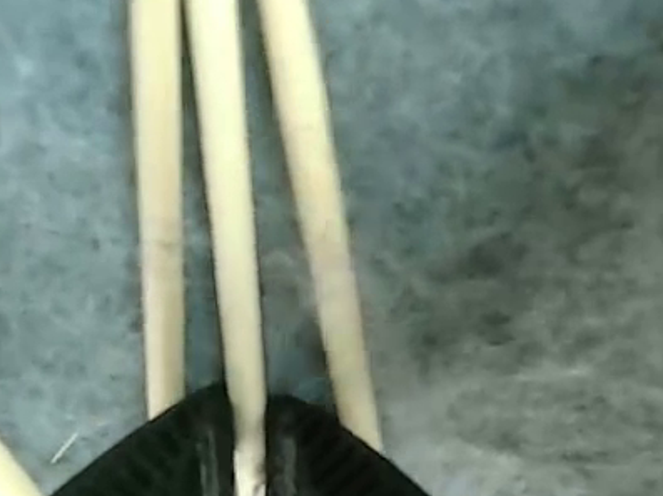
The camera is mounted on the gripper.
Checking: how far is the spot at (478, 107) from the grey cloth at (540, 121) (m)?
Answer: 0.008m.
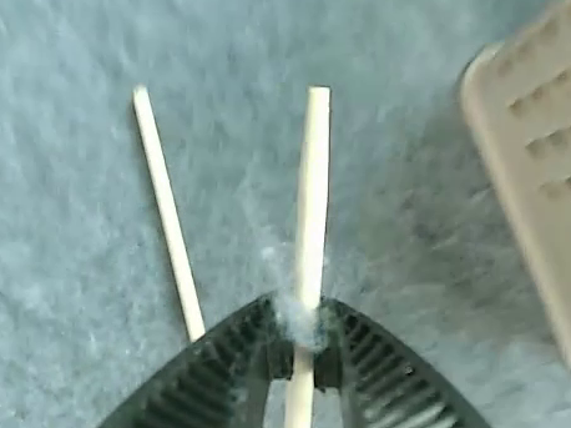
Checking: how far is the spot at (297, 125) from the wooden chopstick at (309, 204)?
A. 0.109m
B. 0.052m
Answer: A.
